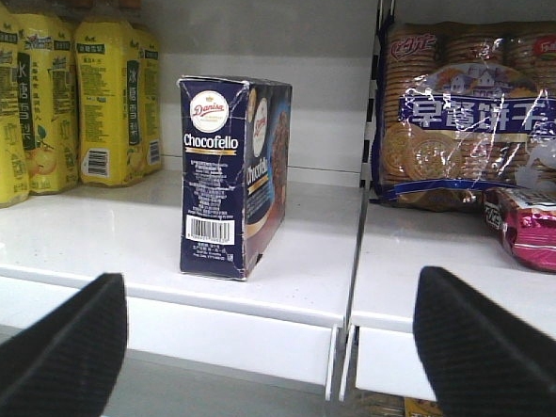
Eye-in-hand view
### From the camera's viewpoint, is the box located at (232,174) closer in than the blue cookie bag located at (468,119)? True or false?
True.

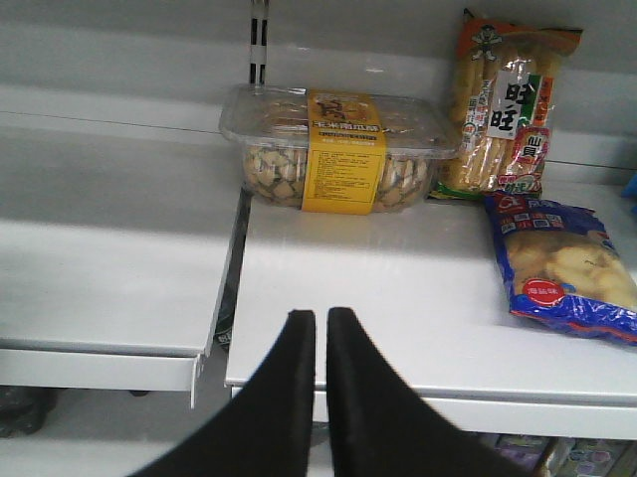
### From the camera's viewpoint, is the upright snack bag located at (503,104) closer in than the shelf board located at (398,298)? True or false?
False.

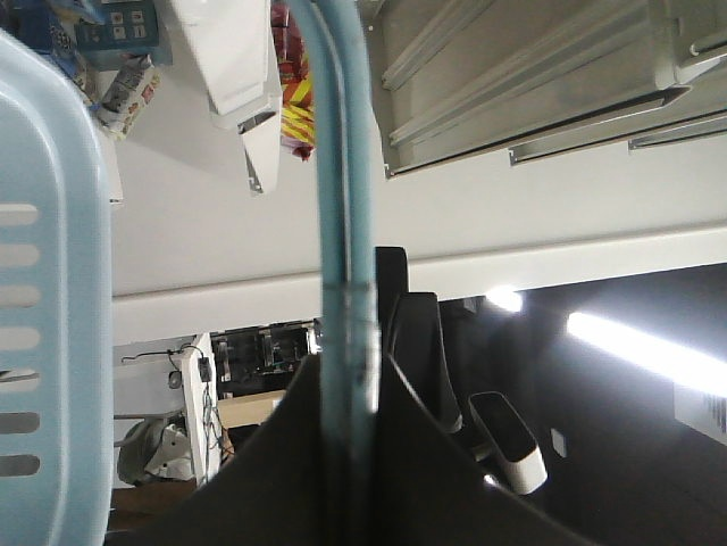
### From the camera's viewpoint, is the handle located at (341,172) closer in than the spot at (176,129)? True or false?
True.

